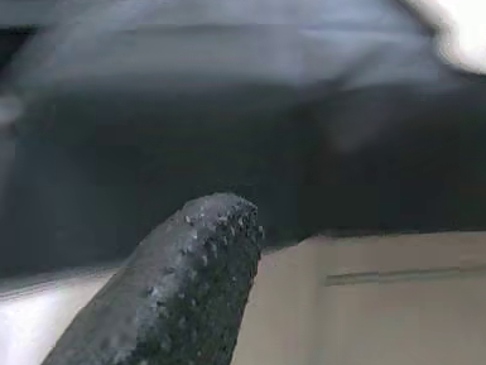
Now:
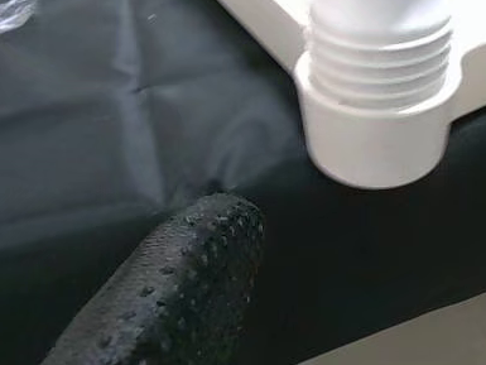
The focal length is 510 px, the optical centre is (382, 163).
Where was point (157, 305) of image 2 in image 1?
on the gripper
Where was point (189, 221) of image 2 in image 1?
on the gripper
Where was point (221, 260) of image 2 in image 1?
on the gripper
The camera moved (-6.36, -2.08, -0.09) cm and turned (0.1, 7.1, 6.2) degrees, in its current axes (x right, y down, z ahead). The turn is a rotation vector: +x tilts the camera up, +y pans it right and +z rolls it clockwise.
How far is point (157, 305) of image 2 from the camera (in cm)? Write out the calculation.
Same point in image 1: it moves with the camera, so can't triangulate
Depth by eye ≈ 6.3 cm
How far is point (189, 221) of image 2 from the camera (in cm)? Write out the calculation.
Same point in image 1: it moves with the camera, so can't triangulate
Depth by eye ≈ 7.9 cm
